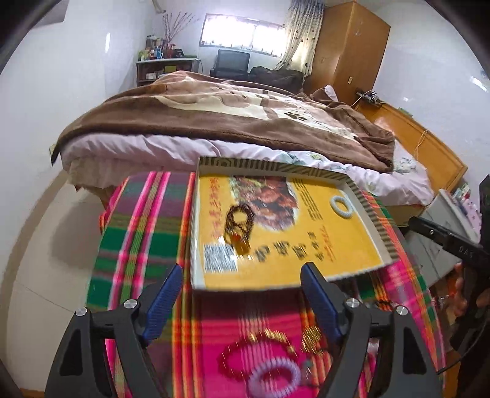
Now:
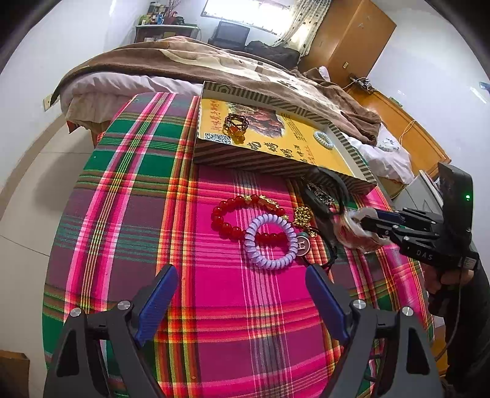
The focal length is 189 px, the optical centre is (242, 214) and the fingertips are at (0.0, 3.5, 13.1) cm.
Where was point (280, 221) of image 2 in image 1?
[284, 364]
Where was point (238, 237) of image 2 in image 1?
[243, 378]
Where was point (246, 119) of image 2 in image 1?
[252, 208]
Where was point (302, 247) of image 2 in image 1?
[307, 376]
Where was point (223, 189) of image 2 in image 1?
[227, 328]
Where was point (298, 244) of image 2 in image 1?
[302, 375]
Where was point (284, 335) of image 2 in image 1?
out of view
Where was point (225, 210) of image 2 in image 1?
[230, 354]
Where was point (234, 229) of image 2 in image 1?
[239, 373]
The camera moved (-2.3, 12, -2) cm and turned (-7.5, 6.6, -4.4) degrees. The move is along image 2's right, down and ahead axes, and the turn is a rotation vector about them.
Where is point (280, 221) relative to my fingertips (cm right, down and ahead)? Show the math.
Match in image 1: (284, 364)
Lens distortion: too large to triangulate
Depth ≈ 17.5 cm
Right of the camera = (x - centre x) * depth / focal length = (280 - 242) * 17.5 / 189 = 3.5 cm
Down from the camera = (y - centre y) * depth / focal length = (221 - 214) * 17.5 / 189 = 0.6 cm
Offset = (right, down, depth) - fingertips = (3.5, 0.6, 17.5) - (0.0, 3.5, 13.1) = (3.5, -2.9, 4.4) cm
Is that point where the fingertips would close? no
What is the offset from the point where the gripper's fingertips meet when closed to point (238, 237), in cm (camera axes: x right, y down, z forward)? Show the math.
Match in image 1: (243, 378)
Lens distortion: too large to triangulate
Depth ≈ 17.0 cm
Right of the camera = (x - centre x) * depth / focal length = (238 - 242) * 17.0 / 189 = -0.4 cm
Down from the camera = (y - centre y) * depth / focal length = (237 - 214) * 17.0 / 189 = 2.1 cm
Offset = (right, down, depth) - fingertips = (-0.4, 2.1, 17.0) - (0.0, 3.5, 13.1) = (-0.4, -1.4, 3.9) cm
Is that point where the fingertips would close? no
